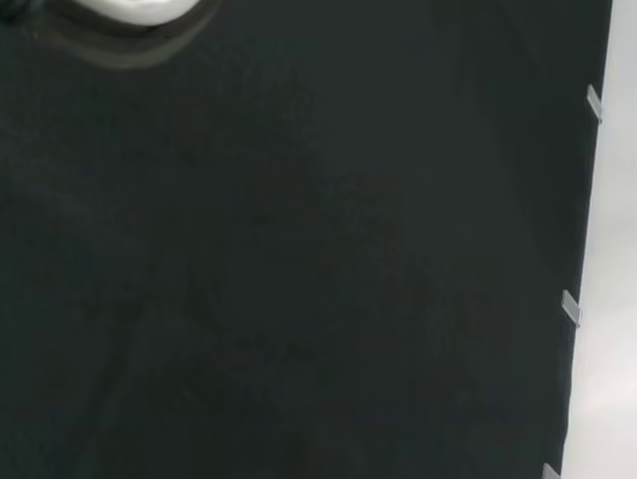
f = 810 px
Question: Camera-wise, the spot at pixel (452, 182) or the spot at pixel (56, 99), which is closer? Answer in a sentence.
Answer: The spot at pixel (56, 99) is in front.

Question: Camera-to-spot at pixel (304, 396) range? No need to be exact. Tell me briefly.
Answer: Looks like 0.45 m.

Question: Which object lies further away from the lens, the spot at pixel (440, 38) or the spot at pixel (625, 76)? Answer in a sentence.
Answer: I'd go with the spot at pixel (625, 76).

Question: what's the real distance the spot at pixel (625, 76) to the spot at pixel (197, 171)
No need to be exact. Tell me briefly.
Answer: Close to 0.66 m.

Question: What depth does the camera see the spot at pixel (197, 171) at? No need to be exact. Tell me briefly.
Answer: Roughly 0.40 m from the viewpoint.

Question: Report the depth value at the spot at pixel (395, 114). No need to be exact. Tell me briefly.
Answer: 0.56 m from the camera.

